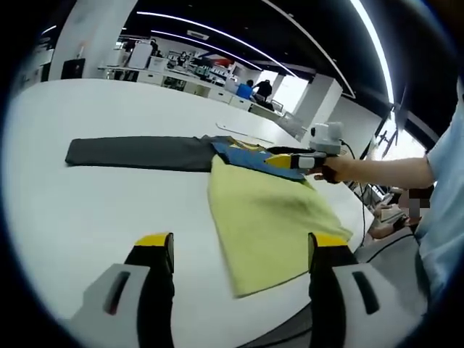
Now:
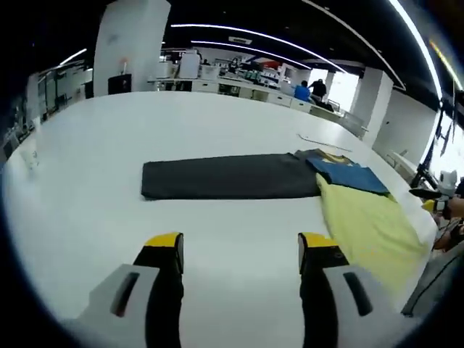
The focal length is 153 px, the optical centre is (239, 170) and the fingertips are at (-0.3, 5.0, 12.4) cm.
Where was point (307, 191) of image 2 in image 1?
[200, 167]
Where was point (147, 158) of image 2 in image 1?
[78, 136]
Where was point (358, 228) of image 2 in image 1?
[250, 203]
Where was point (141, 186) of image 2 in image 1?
[66, 155]
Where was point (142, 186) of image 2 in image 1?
[67, 155]
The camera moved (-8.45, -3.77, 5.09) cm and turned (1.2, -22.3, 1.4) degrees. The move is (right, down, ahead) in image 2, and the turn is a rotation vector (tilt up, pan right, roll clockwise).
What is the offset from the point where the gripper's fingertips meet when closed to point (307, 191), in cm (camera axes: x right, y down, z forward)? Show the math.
In image 1: (200, 167)
Lens distortion: too large to triangulate
Depth by eye ≈ 26.0 cm
Right of the camera ≈ 12.6 cm
Down from the camera ≈ 3.7 cm
Offset = (right, down, depth) - fingertips = (12.6, 3.7, 26.0) - (-0.3, 5.0, 12.4) = (12.9, -1.3, 13.6) cm
Between the fingers? no
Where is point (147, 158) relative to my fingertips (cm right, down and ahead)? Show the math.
In image 1: (78, 136)
Lens distortion: too large to triangulate
Depth by eye ≈ 25.7 cm
Right of the camera ≈ -17.7 cm
Down from the camera ≈ -2.4 cm
Offset = (right, down, depth) - fingertips = (-17.7, -2.4, 25.7) - (-0.3, 5.0, 12.4) = (-17.4, -7.4, 13.3) cm
Between the fingers? no
